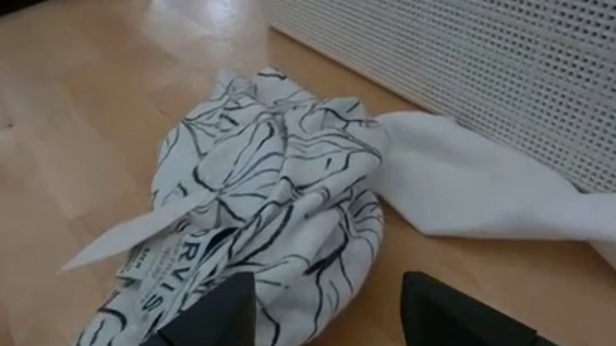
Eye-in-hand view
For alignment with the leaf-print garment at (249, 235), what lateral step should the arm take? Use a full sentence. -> The lateral move that lines the hand up with the leaf-print garment at (249, 235) is 2.3 cm left.
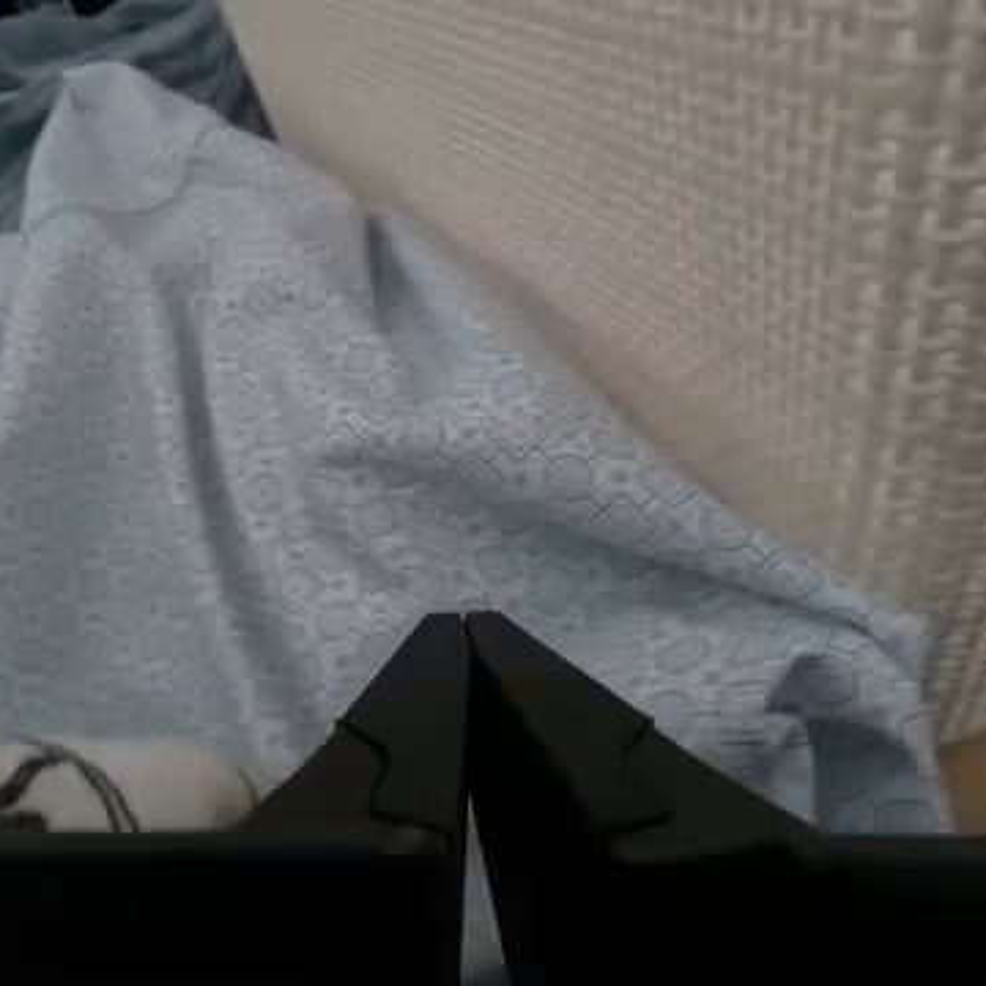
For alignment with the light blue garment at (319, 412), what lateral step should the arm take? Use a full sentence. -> The lateral move that lines the hand up with the light blue garment at (319, 412) is 2.1 cm left.
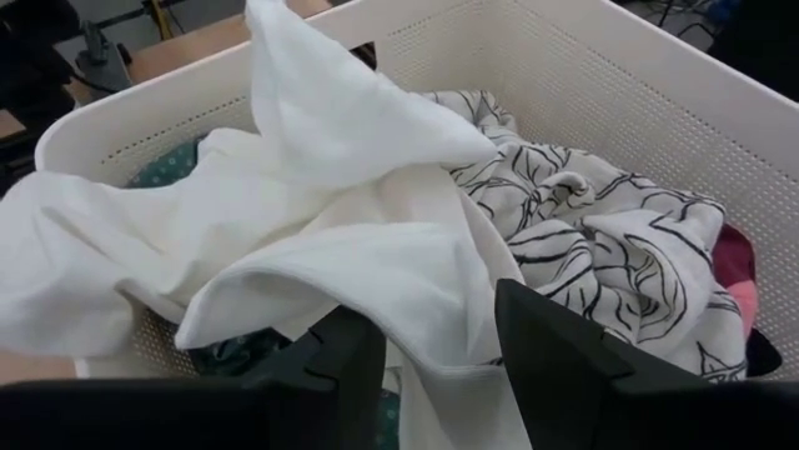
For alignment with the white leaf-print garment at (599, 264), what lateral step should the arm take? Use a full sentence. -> The lateral move that lines the hand up with the white leaf-print garment at (599, 264) is 5.8 cm right.
